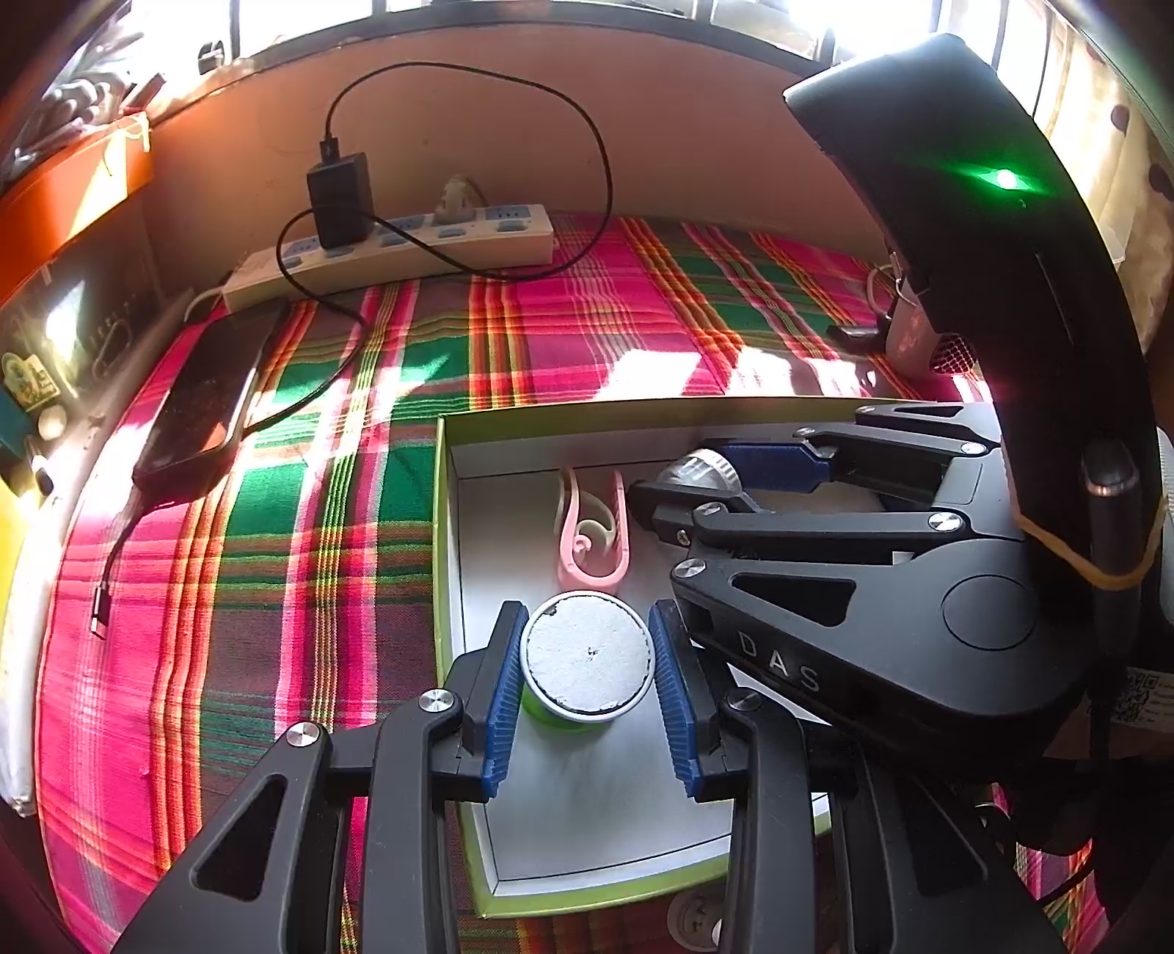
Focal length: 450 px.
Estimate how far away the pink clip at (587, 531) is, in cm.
14.1
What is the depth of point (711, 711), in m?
0.075
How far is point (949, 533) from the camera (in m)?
0.066
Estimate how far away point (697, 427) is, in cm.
17.1
